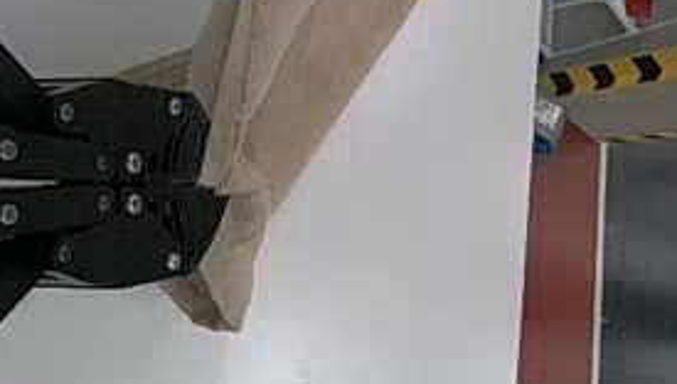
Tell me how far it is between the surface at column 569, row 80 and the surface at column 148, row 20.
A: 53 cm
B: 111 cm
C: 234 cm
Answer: C
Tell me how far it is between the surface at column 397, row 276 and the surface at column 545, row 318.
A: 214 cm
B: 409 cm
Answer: A
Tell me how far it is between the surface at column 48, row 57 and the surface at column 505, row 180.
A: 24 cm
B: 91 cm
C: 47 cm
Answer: C
